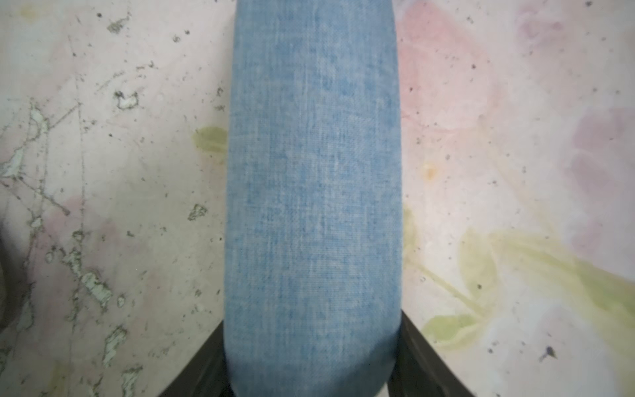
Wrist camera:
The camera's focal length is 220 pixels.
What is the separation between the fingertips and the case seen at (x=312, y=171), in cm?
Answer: 6 cm.
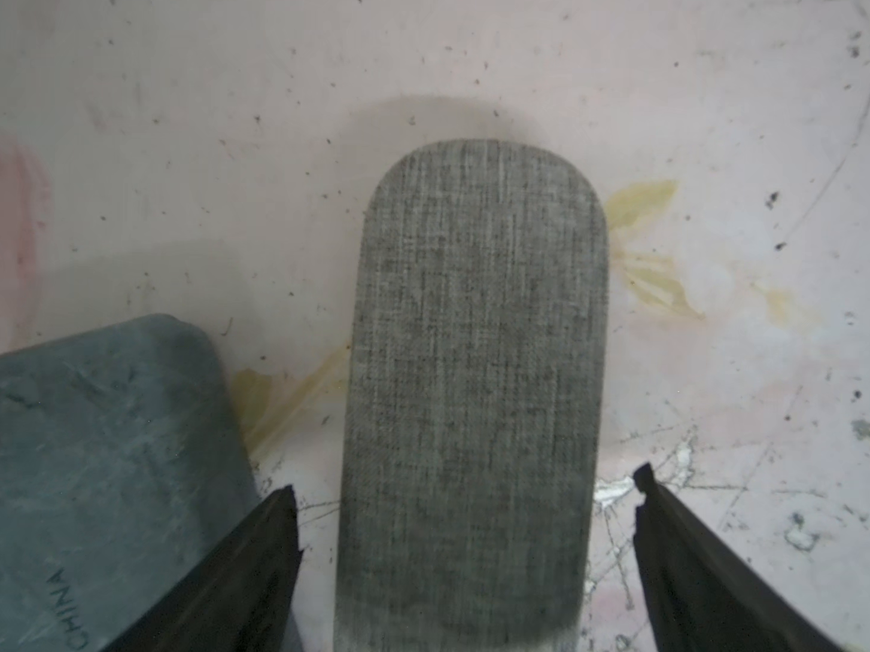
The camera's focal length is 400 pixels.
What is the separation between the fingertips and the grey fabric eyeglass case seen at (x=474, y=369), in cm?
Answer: 3 cm.
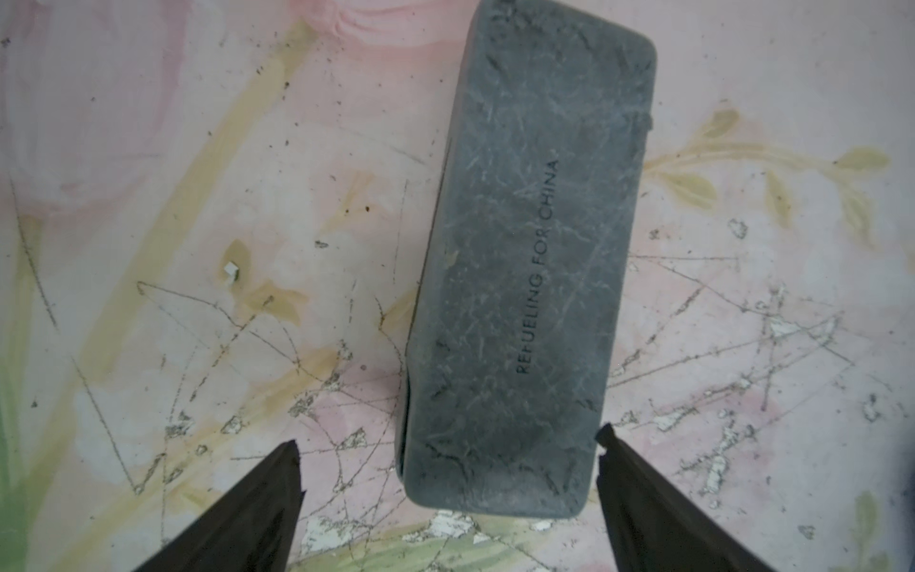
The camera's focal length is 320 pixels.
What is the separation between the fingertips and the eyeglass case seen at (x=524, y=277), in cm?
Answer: 6 cm.
